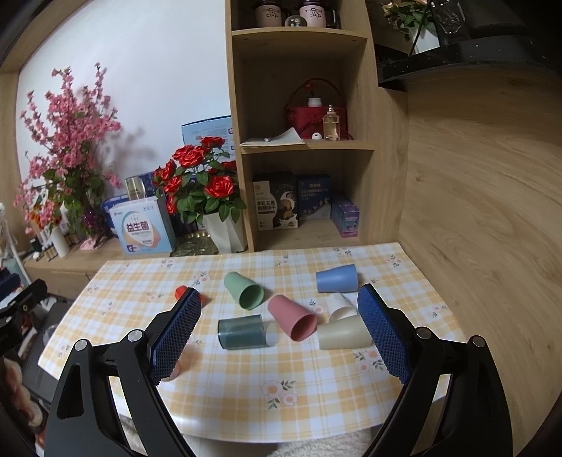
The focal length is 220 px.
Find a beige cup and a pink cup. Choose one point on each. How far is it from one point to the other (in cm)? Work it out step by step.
Beige cup: pixel (342, 333), depth ~ 37.5 cm
Pink cup: pixel (292, 317), depth ~ 41.1 cm
Gap across the image ~ 10.0 cm
Depth gap = 41.1 - 37.5 = 3.6 cm
Straight-line distance = sqrt(gap across the image**2 + depth gap**2) = sqrt(10.0**2 + 3.6**2) = 10.6 cm
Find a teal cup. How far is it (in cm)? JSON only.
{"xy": [242, 331], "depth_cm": 39.6}
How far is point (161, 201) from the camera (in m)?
0.78
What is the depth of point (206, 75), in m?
0.76
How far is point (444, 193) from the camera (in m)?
0.44
